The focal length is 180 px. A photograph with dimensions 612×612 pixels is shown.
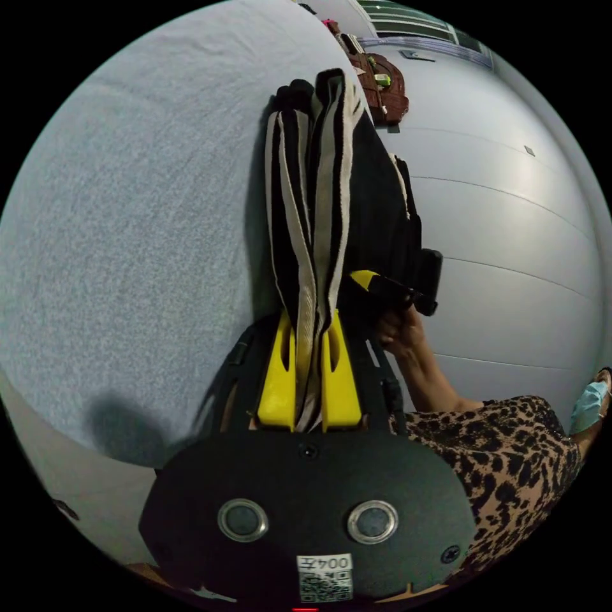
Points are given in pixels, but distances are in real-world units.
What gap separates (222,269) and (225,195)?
5.0 cm

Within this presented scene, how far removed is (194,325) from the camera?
94 mm

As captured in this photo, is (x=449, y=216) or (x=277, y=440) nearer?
(x=277, y=440)

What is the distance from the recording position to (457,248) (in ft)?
2.654

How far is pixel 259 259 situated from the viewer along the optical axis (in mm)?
134

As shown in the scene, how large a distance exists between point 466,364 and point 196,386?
128.3cm

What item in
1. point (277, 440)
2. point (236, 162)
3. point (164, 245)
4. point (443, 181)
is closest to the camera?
point (277, 440)

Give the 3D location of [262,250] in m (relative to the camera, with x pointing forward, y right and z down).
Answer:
(0.136, -0.037, -0.051)

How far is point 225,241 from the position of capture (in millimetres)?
104

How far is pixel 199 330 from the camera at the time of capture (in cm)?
9.7

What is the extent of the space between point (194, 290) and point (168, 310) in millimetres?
19

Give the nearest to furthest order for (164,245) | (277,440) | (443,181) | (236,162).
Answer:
(277,440)
(164,245)
(236,162)
(443,181)

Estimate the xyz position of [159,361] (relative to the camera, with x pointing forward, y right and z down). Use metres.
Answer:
(0.075, -0.081, 0.026)

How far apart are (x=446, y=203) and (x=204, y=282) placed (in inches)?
52.20

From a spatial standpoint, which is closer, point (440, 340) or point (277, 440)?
point (277, 440)

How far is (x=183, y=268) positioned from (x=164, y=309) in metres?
0.025

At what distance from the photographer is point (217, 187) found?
8.8cm

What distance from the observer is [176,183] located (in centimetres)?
6.6

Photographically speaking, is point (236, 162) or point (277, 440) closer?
point (277, 440)

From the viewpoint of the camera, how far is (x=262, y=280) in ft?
0.467

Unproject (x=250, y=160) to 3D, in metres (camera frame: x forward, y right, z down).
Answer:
(0.103, -0.045, -0.116)

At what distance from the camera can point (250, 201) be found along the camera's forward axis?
114mm

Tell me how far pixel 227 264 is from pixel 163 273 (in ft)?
0.142
